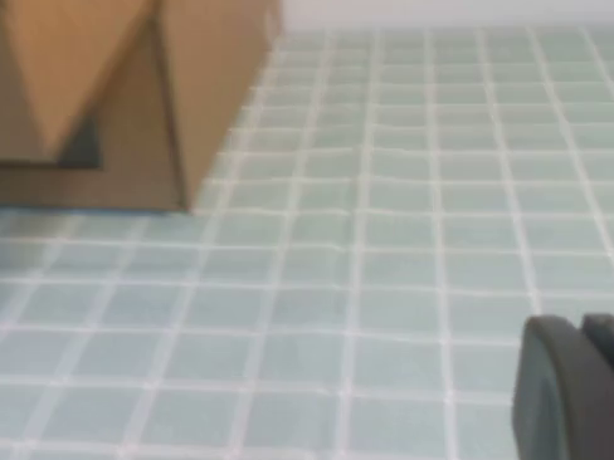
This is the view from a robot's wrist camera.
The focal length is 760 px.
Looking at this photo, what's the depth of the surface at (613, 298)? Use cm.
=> about 41.0 cm
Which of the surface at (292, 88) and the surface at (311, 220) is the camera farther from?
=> the surface at (292, 88)
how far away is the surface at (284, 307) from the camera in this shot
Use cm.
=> about 41.7 cm
